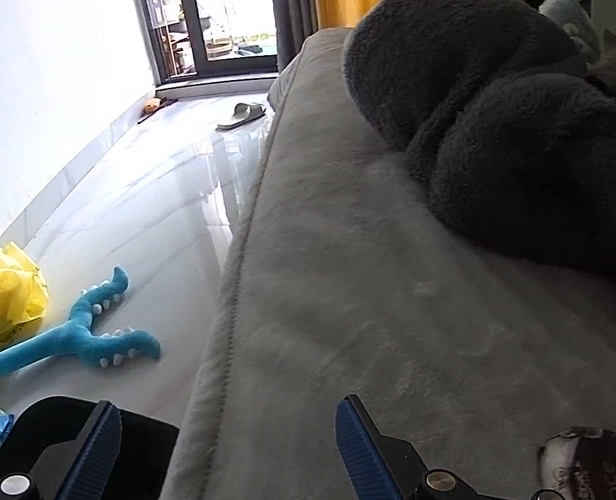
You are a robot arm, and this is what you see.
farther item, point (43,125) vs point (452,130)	point (43,125)
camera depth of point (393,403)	16.4 cm
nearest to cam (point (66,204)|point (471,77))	point (471,77)
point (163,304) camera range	83.0 cm
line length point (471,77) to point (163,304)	75.9 cm
